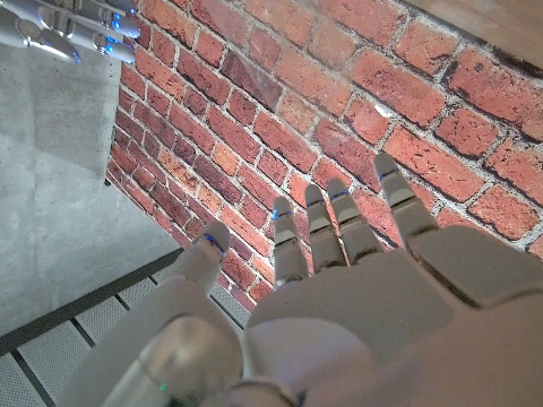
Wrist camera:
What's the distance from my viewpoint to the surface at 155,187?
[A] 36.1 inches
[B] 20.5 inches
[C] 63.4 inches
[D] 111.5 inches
A
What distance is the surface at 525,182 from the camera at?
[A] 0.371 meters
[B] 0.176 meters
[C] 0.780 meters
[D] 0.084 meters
A
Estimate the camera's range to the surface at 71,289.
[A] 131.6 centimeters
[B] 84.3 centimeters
A
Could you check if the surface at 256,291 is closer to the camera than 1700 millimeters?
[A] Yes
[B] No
A
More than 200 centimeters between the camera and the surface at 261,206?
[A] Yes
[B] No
B
